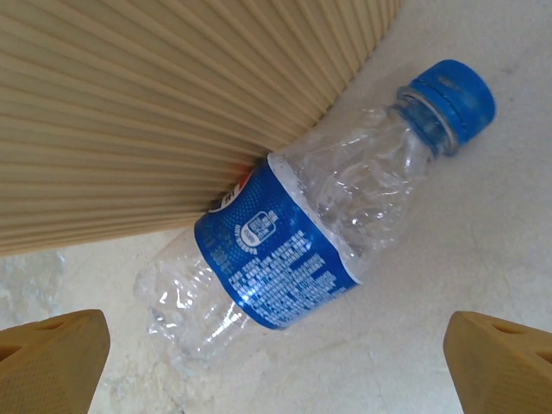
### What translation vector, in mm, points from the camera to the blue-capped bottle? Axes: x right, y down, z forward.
[7, 11, 118]

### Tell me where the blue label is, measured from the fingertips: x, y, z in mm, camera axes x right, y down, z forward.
[-1, -14, 26]

